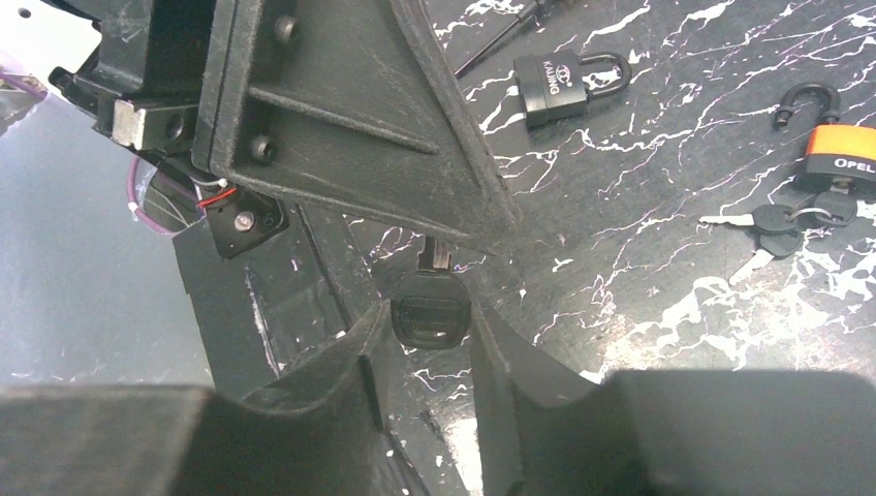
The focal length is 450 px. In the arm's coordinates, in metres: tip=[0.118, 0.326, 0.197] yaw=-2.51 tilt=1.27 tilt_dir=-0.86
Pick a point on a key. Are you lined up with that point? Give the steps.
Key: at (432, 318)
Spot straight below the gripper: (415, 305)
Error right in the picture: about 0.004 m
Error up in the picture: about -0.004 m
Picture right, in the arm's axes = (cos(yaw), sin(yaw)) = (cos(-2.51), sin(-2.51)) = (-0.807, -0.590)
Picture up, in the arm's axes = (-sin(yaw), cos(yaw)) = (0.590, -0.807)
Move = error right * picture right + error up * picture up = 0.004 * (-0.807, -0.590) + (-0.004) * (0.590, -0.807) = (-0.006, 0.001) m
Target = tip + move = (0.118, 0.326) + (-0.006, 0.001) = (0.112, 0.327) m
Length of the move = sqrt((-0.006)^2 + 0.001^2) = 0.006 m
Lined up (within 0.02 m)? 0.006 < 0.02, so yes
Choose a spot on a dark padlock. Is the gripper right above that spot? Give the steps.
Dark padlock: at (563, 82)
Spot straight below the gripper: (415, 305)
Error right in the picture: about 0.071 m
Error up in the picture: about 0.209 m
Picture right, in the arm's axes = (cos(yaw), sin(yaw)) = (cos(-2.51), sin(-2.51)) = (-0.807, -0.590)
Picture up, in the arm's axes = (-sin(yaw), cos(yaw)) = (0.590, -0.807)
Move = error right * picture right + error up * picture up = 0.071 * (-0.807, -0.590) + 0.209 * (0.590, -0.807) = (0.066, -0.211) m
Target = tip + move = (0.118, 0.326) + (0.066, -0.211) = (0.184, 0.115) m
Length of the move = sqrt(0.066^2 + (-0.211)^2) = 0.221 m
Lined up (within 0.02 m)? 0.221 >= 0.02, so no
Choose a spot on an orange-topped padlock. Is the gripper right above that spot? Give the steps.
Orange-topped padlock: at (841, 155)
Spot straight below the gripper: (415, 305)
Error right in the picture: about 0.231 m
Error up in the picture: about 0.119 m
Picture right, in the arm's axes = (cos(yaw), sin(yaw)) = (cos(-2.51), sin(-2.51)) = (-0.807, -0.590)
Picture up, in the arm's axes = (-sin(yaw), cos(yaw)) = (0.590, -0.807)
Move = error right * picture right + error up * picture up = 0.231 * (-0.807, -0.590) + 0.119 * (0.590, -0.807) = (-0.116, -0.232) m
Target = tip + move = (0.118, 0.326) + (-0.116, -0.232) = (0.002, 0.094) m
Length of the move = sqrt((-0.116)^2 + (-0.232)^2) = 0.259 m
Lined up (within 0.02 m)? 0.259 >= 0.02, so no
